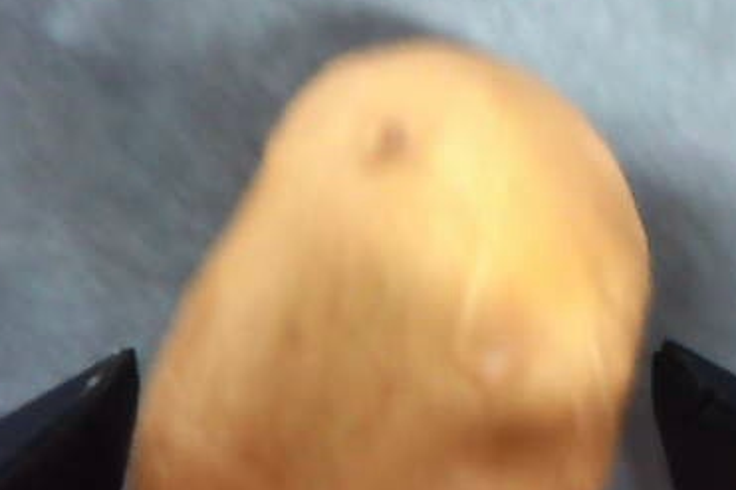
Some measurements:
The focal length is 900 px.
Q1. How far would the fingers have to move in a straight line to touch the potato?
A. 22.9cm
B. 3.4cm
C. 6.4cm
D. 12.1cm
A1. B

